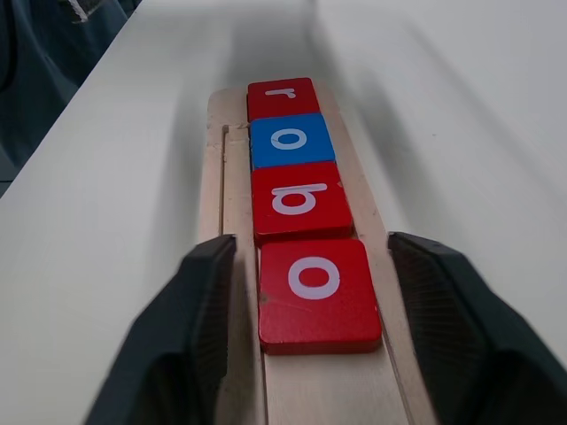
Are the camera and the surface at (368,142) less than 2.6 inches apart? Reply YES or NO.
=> NO
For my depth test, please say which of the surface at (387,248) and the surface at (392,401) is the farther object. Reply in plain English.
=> Checking the surface at (387,248) against the surface at (392,401), the farther from the camera turns out to be the surface at (387,248).
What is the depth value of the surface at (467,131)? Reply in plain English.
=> By my estimate, the surface at (467,131) is 6.2 inches from the camera.
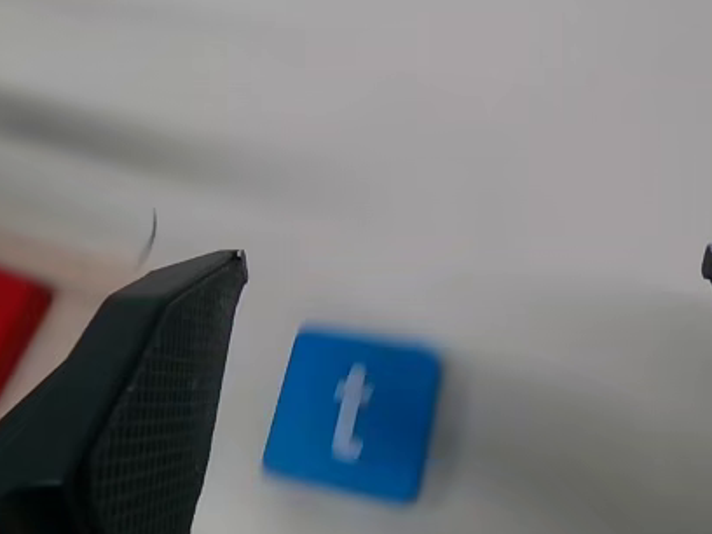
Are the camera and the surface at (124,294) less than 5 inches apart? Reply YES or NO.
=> YES
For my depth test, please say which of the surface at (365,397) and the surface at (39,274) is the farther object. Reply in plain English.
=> Checking the surface at (365,397) against the surface at (39,274), the farther from the camera turns out to be the surface at (39,274).
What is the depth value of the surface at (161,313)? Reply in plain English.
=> By my estimate, the surface at (161,313) is 3.0 inches from the camera.
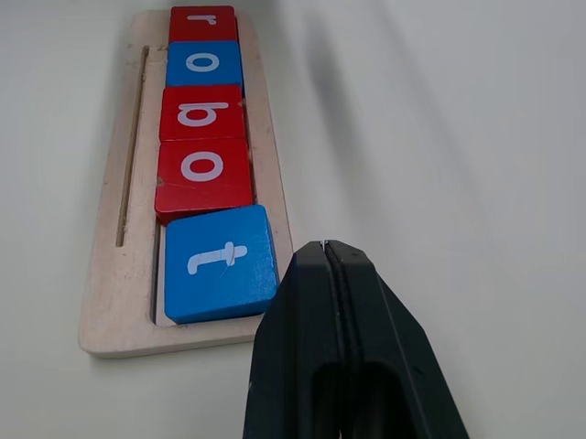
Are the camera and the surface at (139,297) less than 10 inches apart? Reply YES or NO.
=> YES
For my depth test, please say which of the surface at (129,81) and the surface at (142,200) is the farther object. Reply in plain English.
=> Checking the surface at (129,81) against the surface at (142,200), the farther from the camera turns out to be the surface at (129,81).
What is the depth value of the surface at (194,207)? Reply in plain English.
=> By my estimate, the surface at (194,207) is 4.4 inches from the camera.
